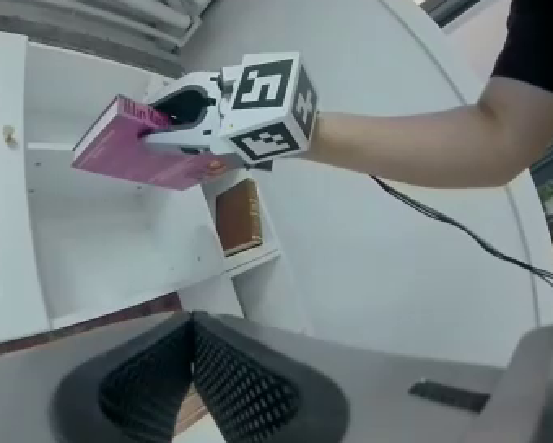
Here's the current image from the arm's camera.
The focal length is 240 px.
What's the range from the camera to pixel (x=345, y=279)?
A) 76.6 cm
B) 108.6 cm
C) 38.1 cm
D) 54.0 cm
B)

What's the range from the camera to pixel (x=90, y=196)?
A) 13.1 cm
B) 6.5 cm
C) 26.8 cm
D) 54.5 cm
D)

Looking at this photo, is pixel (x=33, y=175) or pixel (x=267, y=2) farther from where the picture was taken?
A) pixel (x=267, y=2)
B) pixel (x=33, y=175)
A)

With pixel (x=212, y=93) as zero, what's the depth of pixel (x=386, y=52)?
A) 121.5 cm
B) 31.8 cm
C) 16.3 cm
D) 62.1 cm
D)

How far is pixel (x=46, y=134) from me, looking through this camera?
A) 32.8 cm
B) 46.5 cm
B)

